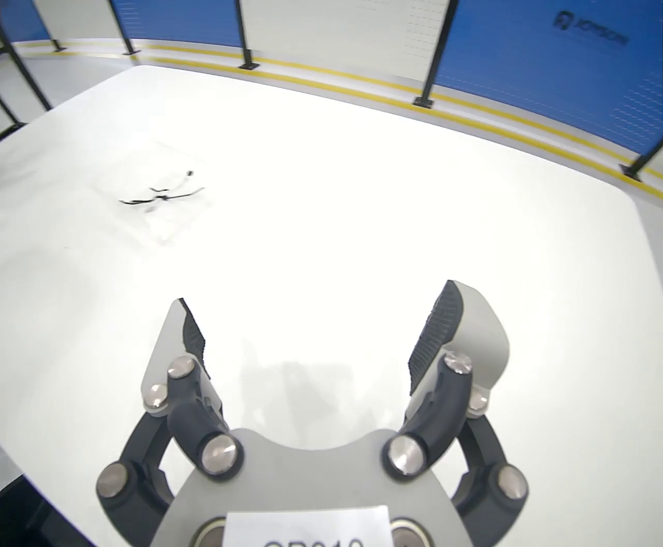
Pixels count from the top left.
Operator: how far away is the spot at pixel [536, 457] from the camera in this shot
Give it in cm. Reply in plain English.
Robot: Seen from the camera, the spot at pixel [536, 457] lies at a depth of 16.8 cm.
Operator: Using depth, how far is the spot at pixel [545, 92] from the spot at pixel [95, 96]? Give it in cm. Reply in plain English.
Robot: A string stretched from the spot at pixel [545, 92] to the spot at pixel [95, 96] would measure 217.7 cm.
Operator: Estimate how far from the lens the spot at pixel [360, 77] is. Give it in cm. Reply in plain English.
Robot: The spot at pixel [360, 77] is at a depth of 175.8 cm.
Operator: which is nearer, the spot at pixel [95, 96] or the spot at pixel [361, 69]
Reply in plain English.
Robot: Of the spot at pixel [361, 69] and the spot at pixel [95, 96], the one nearer the lens is the spot at pixel [95, 96].
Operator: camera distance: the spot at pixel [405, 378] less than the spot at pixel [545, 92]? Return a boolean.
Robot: True
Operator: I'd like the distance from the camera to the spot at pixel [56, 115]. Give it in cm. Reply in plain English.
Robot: The camera is separated from the spot at pixel [56, 115] by 40.9 cm.
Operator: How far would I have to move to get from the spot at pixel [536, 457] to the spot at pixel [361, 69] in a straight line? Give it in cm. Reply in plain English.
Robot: In the real scene, the spot at pixel [536, 457] and the spot at pixel [361, 69] are separated by 232.1 cm, point to point.
